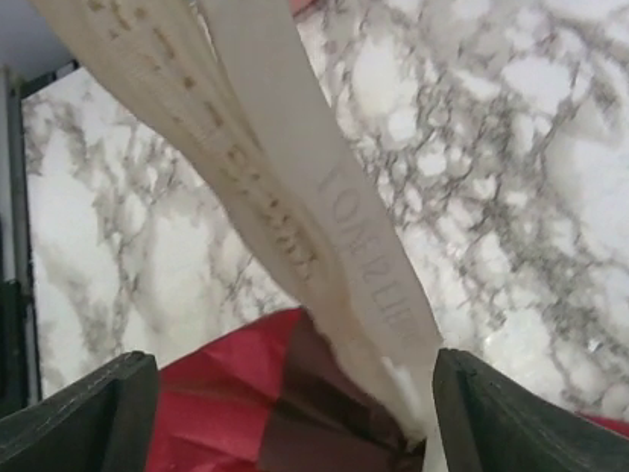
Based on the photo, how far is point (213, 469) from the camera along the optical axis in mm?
331

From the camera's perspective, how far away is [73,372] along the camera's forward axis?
47.8 cm

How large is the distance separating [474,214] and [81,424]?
356 millimetres

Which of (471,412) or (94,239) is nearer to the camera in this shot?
(471,412)

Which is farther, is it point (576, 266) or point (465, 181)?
point (465, 181)

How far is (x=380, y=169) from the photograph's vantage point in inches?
18.18

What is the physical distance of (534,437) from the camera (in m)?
0.08

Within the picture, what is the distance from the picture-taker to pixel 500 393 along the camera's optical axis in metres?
0.10

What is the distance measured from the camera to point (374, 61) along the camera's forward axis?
1.672 feet

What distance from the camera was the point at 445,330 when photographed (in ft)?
1.28

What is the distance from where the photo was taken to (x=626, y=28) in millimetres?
443

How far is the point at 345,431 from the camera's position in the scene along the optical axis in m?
0.33

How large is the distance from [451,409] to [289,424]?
21.3cm

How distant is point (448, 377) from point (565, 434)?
0.166 feet

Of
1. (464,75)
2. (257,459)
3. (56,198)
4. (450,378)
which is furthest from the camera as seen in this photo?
(56,198)

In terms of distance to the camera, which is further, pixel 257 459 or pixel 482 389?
pixel 257 459

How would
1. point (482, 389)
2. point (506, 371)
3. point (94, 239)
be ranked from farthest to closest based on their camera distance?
point (94, 239) > point (506, 371) > point (482, 389)

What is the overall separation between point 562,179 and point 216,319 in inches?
10.57

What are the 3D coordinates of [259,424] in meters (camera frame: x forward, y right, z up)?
(0.329, -0.031, -0.106)

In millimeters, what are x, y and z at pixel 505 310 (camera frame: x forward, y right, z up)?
(382, 124, -48)

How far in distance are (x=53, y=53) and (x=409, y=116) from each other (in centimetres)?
44.3

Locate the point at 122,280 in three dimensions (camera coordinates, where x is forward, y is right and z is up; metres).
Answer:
(0.502, -0.162, -0.038)

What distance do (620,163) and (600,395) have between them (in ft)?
0.52
